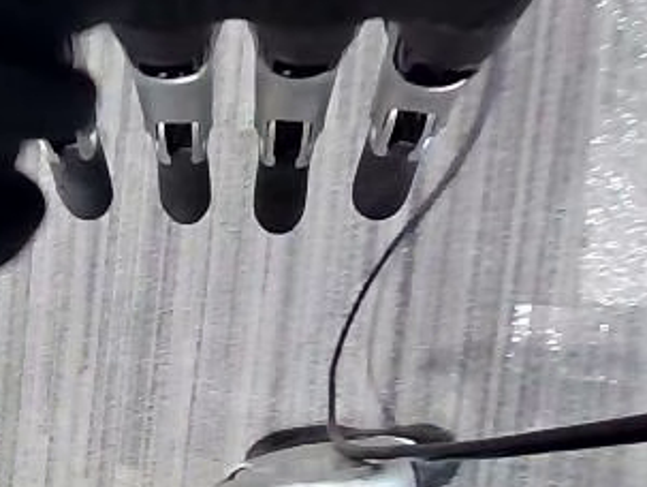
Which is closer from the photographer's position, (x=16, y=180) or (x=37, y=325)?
(x=16, y=180)

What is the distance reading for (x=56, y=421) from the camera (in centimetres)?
63.8

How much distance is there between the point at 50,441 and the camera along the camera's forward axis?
0.637 meters

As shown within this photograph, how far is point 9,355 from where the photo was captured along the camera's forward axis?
654 mm

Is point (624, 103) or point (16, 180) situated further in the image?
point (624, 103)

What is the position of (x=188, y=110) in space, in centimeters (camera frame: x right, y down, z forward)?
(-3.4, -3.4, 16.8)

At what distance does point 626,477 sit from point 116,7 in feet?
2.034

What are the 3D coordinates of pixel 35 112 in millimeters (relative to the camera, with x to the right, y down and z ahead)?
(-27, -13, 59)

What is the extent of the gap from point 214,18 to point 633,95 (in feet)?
1.938

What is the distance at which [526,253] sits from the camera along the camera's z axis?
2.006ft

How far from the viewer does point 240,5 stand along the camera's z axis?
0.087m

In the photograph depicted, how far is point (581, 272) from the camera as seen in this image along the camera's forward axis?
60.5cm

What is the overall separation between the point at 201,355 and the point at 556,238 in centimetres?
33.0

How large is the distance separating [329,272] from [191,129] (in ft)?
1.448

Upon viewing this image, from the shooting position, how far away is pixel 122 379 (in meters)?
0.631

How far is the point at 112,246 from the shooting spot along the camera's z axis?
2.112ft

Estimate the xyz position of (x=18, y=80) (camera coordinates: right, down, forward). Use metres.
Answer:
(-0.027, -0.014, 0.055)

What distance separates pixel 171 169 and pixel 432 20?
0.134 m

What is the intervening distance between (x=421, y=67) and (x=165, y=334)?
54.5 centimetres

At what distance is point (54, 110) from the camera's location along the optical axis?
0.061 meters
